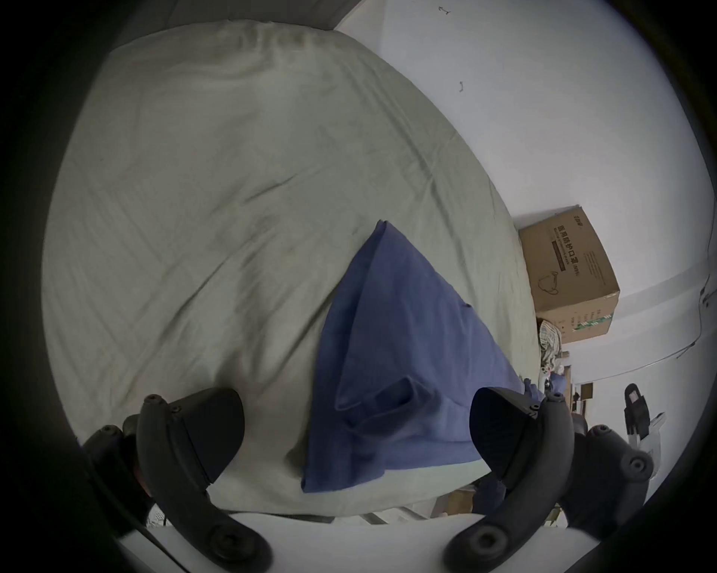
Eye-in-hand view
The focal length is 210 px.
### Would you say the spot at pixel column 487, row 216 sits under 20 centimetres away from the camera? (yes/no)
No

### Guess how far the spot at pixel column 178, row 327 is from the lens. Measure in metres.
0.067 metres

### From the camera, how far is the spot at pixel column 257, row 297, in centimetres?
9.3 centimetres

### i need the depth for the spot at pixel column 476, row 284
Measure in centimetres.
27.3 centimetres

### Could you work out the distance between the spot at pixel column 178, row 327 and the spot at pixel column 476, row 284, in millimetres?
320 millimetres

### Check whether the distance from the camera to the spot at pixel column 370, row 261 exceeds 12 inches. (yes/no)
No

